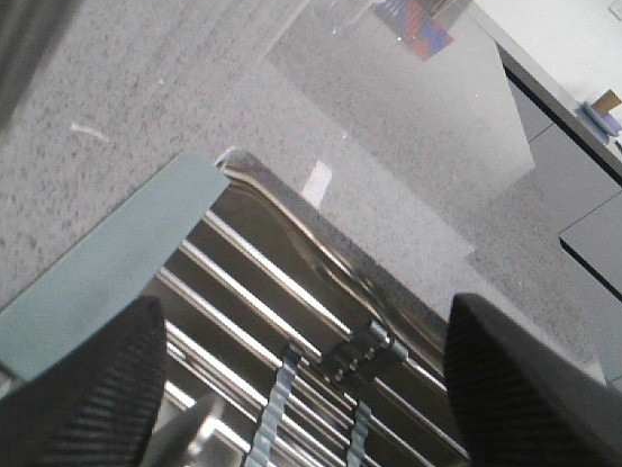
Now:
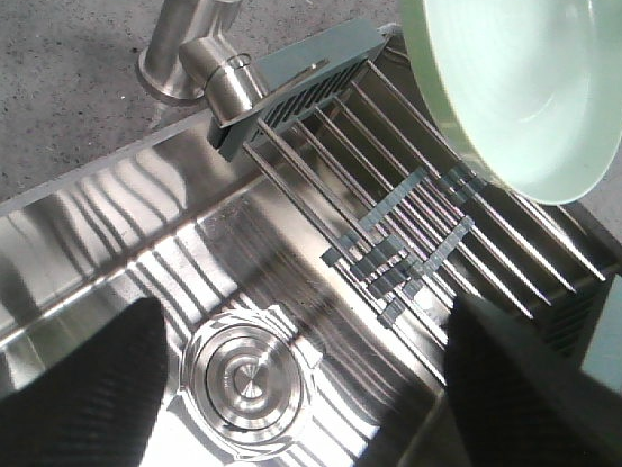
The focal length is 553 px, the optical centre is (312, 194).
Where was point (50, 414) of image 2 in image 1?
on the gripper
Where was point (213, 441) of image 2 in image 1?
out of view
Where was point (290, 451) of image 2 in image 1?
out of view
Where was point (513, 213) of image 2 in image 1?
[417, 390]
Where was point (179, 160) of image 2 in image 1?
out of view
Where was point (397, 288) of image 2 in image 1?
out of view
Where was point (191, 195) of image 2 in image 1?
out of view
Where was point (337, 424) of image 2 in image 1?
out of view
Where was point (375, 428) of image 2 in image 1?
out of view
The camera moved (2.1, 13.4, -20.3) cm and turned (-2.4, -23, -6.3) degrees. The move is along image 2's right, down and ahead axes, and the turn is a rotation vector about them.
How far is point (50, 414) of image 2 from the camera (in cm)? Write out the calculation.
Match in image 1: it moves with the camera, so can't triangulate
Depth by eye: about 7.3 cm
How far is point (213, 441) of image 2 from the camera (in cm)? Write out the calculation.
Match in image 1: out of view, so can't triangulate
Depth by eye: about 49.2 cm
